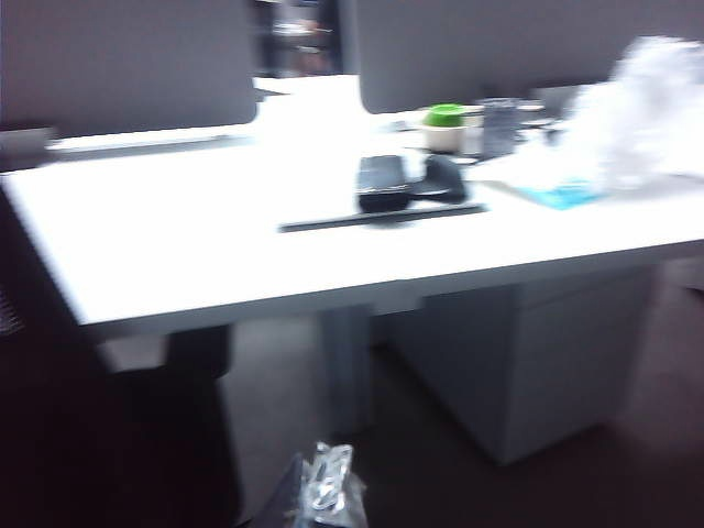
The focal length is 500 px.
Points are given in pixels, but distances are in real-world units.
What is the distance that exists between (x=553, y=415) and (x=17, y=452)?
1.13 meters

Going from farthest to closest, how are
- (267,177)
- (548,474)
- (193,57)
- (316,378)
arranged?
(316,378) > (548,474) > (193,57) > (267,177)

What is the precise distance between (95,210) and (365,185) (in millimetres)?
401

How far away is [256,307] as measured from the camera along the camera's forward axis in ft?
1.68

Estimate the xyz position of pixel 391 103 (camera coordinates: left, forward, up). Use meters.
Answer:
(-0.075, 1.153, 0.365)

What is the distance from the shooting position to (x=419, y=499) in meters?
1.17

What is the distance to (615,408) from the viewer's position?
132.4 centimetres

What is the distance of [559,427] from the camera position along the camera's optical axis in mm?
1265

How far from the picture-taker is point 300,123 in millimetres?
1183

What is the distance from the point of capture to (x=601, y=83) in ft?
4.08

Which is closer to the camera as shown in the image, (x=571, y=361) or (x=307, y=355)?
(x=571, y=361)

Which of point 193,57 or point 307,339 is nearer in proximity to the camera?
point 193,57

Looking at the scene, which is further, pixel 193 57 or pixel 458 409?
pixel 458 409

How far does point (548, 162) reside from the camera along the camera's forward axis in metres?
0.83

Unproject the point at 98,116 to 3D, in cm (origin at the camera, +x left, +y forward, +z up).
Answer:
(52.8, 102.1, 29.7)

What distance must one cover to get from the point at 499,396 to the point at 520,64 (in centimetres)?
77.7

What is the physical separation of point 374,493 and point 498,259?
2.761ft

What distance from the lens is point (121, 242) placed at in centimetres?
63.6

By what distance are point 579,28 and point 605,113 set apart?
1.813 ft

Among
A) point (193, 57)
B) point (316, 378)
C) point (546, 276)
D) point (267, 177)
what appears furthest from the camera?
point (316, 378)

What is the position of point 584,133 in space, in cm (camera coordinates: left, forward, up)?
(-35.2, 78.2, 20.0)

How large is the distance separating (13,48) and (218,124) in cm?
38.6

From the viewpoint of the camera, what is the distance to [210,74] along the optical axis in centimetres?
102.6
